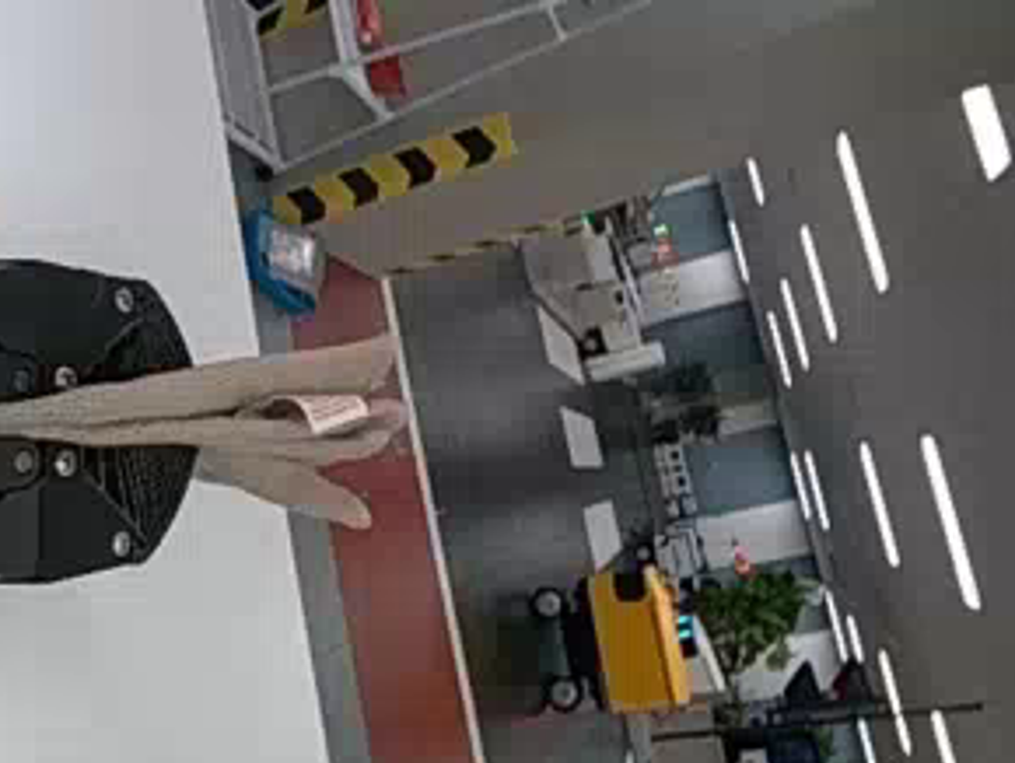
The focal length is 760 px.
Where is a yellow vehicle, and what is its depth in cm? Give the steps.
Location: (617, 617)
Edges: (601, 576), (622, 711)
Size in pixels = √((622 - 601)² + (711 - 576)²) = 137 px
Physical size ≈ 70.1 cm
Depth = focal length · physical size / size in pixels = 760 · 70.1 / 137 = 388.9 cm
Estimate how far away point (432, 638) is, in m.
3.138
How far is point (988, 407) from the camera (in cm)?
440.9
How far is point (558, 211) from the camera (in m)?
2.774
